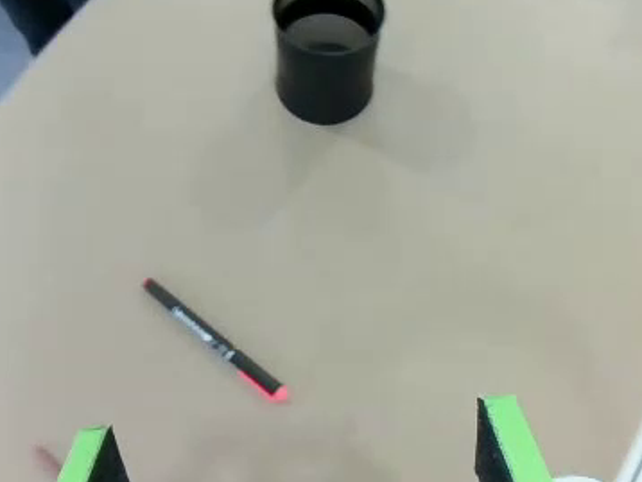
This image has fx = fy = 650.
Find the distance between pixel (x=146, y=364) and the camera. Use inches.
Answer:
18
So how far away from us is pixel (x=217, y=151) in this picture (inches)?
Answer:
20
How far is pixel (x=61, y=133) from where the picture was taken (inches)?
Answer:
21
